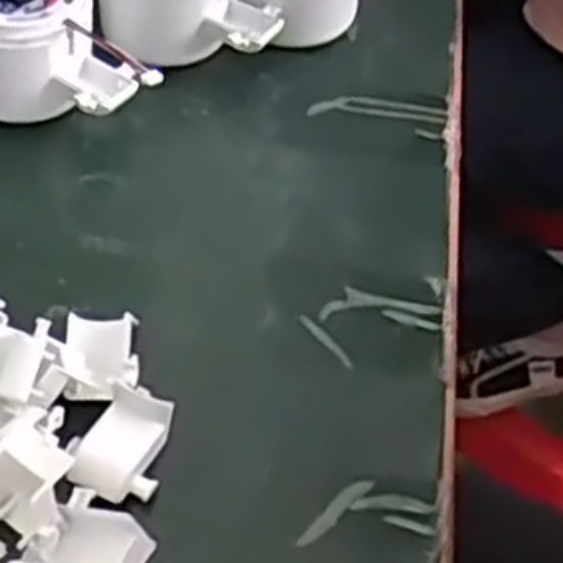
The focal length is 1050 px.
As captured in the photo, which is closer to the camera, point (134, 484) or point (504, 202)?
point (134, 484)

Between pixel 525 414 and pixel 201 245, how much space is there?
70.5 cm

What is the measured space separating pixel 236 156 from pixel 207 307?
3.02 inches

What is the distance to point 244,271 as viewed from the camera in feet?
1.25

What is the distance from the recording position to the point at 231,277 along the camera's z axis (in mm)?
381

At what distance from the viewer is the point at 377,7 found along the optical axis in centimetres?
49.1

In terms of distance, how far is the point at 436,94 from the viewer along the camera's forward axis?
0.45 meters

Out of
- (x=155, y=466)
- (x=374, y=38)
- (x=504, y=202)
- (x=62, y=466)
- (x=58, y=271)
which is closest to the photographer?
(x=62, y=466)

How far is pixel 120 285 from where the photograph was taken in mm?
376

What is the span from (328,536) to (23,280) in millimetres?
142

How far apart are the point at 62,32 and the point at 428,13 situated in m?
0.19

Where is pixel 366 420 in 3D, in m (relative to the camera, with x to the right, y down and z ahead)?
(0.027, 0.045, 0.348)

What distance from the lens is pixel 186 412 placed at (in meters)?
0.34

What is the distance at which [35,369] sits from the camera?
1.038 feet

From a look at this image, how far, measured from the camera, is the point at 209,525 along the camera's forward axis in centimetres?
32.2

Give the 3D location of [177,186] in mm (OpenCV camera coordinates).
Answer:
(-40, -37, 407)

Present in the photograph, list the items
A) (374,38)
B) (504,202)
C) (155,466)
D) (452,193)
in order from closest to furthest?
1. (155,466)
2. (452,193)
3. (374,38)
4. (504,202)

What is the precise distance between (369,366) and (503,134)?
452mm

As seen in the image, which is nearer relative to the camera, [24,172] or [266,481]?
[266,481]

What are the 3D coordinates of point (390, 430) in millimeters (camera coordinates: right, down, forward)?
(35, 47, 347)

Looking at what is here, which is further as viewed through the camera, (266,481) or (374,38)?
(374,38)

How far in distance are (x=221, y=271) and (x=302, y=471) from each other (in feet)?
0.27

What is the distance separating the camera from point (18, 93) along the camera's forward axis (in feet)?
1.34
